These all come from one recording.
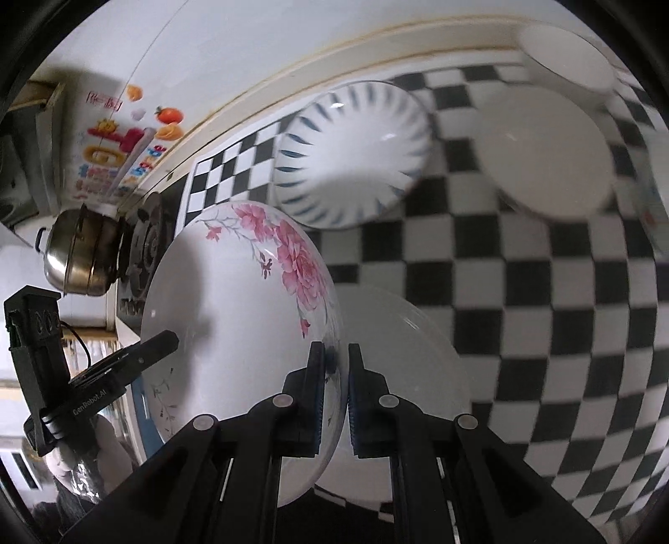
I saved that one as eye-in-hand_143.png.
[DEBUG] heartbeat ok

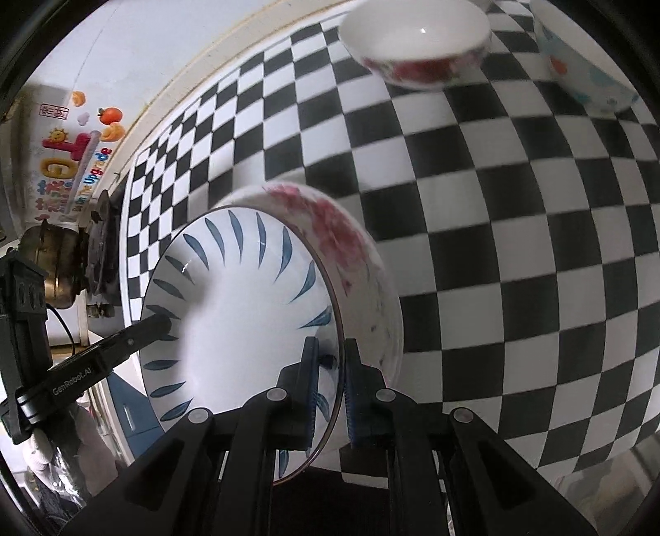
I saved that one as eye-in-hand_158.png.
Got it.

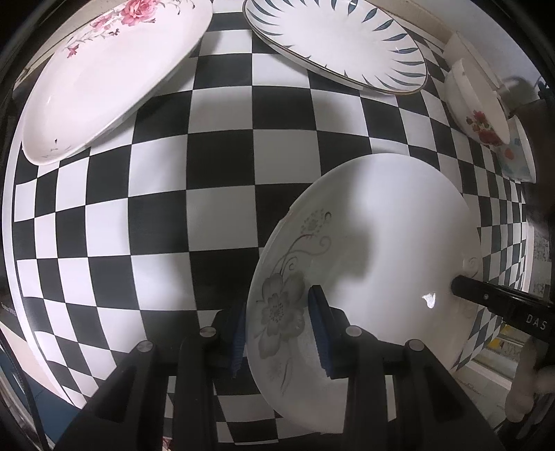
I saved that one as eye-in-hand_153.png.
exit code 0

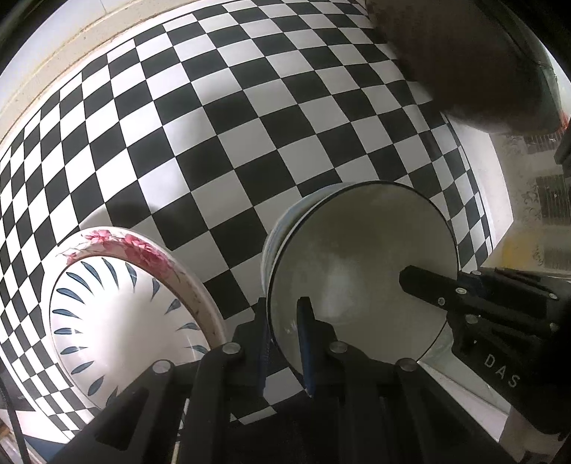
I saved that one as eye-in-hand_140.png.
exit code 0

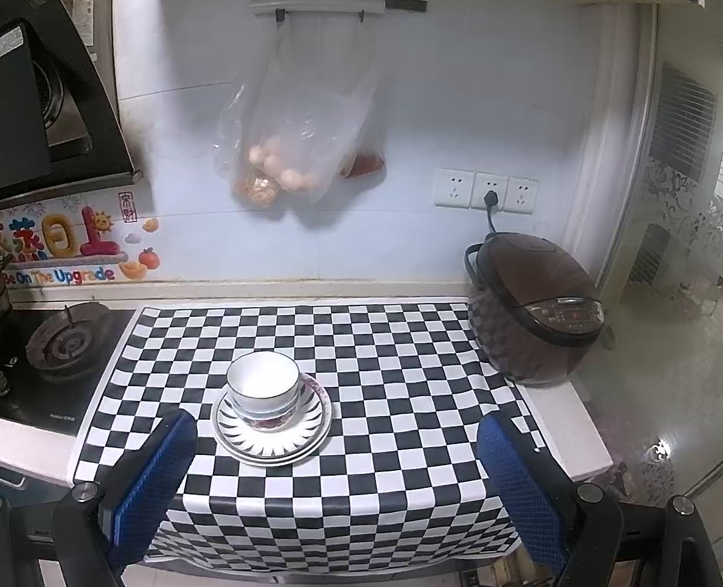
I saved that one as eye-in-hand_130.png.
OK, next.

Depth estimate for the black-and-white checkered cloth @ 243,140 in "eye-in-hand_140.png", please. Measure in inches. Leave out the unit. 7.9
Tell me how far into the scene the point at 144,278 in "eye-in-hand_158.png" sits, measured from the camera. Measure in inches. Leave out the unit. 13.0
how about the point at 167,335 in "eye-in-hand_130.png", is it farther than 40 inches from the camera No
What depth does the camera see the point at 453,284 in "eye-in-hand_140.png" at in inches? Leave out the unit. 3.9
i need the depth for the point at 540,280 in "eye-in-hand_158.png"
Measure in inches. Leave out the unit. 4.8
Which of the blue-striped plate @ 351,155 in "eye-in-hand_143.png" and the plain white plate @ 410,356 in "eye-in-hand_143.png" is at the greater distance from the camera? blue-striped plate
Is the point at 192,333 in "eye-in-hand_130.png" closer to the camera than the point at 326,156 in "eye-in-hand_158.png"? No
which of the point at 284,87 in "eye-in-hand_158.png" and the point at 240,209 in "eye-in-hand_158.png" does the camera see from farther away point at 284,87 in "eye-in-hand_158.png"
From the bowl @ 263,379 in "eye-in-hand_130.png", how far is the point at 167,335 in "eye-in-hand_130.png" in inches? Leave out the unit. 15.0
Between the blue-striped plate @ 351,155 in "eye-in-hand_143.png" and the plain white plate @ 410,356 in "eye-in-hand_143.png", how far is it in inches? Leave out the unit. 8.3
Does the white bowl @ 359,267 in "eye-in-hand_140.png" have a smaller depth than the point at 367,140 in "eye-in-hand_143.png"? Yes
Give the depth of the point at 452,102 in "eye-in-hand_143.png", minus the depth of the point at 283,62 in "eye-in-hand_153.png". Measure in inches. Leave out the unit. 1.7
